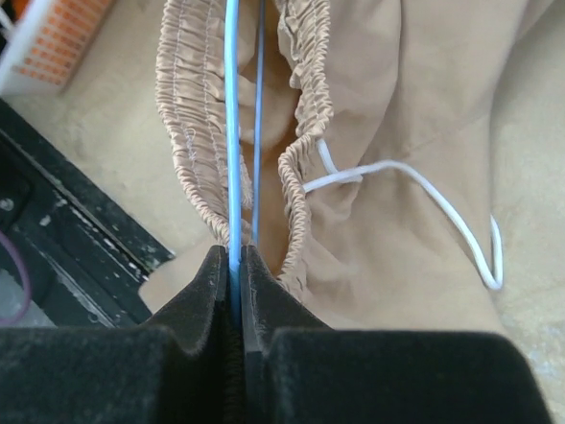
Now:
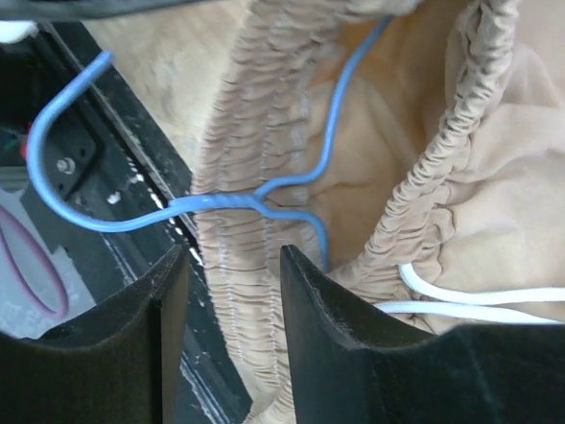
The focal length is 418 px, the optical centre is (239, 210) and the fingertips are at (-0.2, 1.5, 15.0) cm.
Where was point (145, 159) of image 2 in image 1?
[66, 192]
